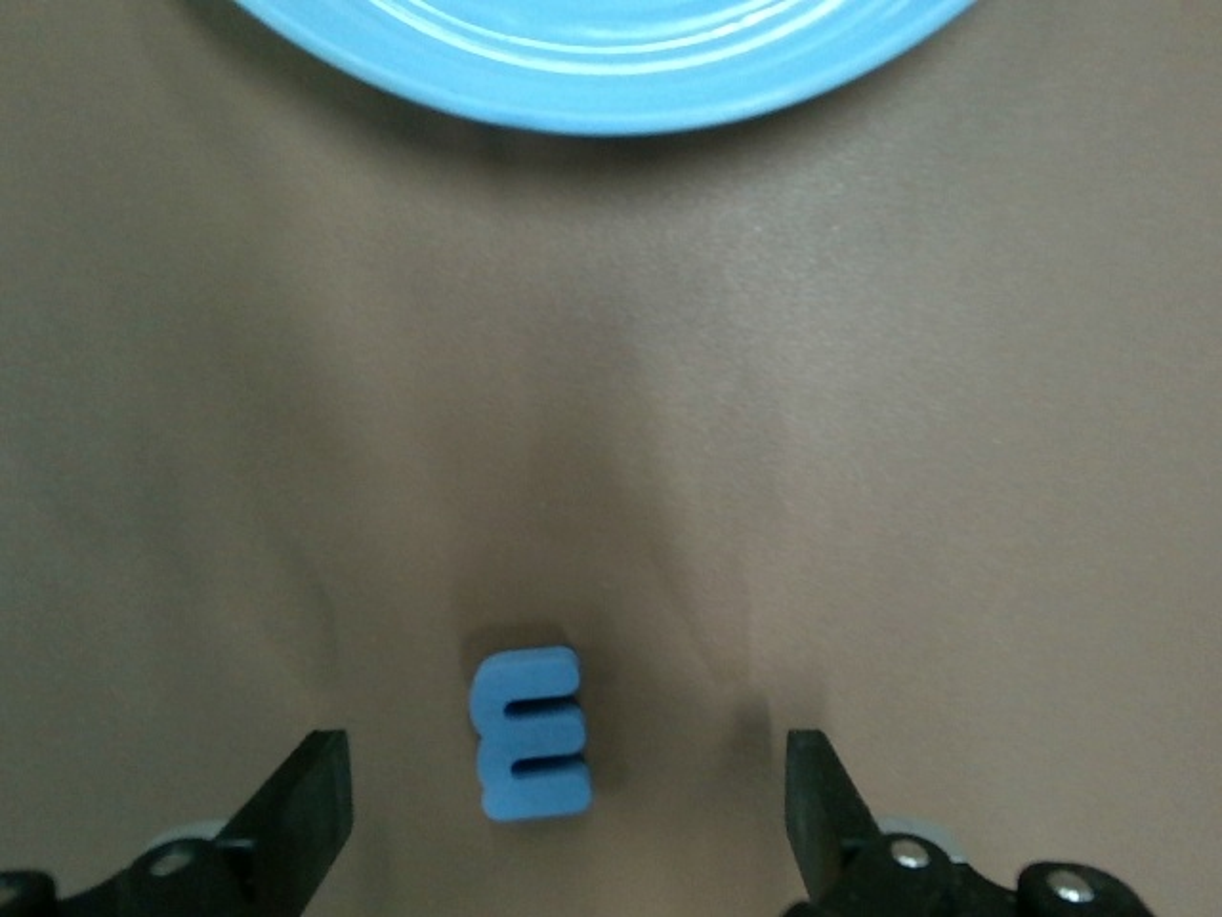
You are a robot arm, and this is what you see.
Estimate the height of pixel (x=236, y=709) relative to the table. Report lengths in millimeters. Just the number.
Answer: 0
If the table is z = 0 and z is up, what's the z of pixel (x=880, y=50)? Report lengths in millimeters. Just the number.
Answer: 24
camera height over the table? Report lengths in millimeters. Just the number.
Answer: 157
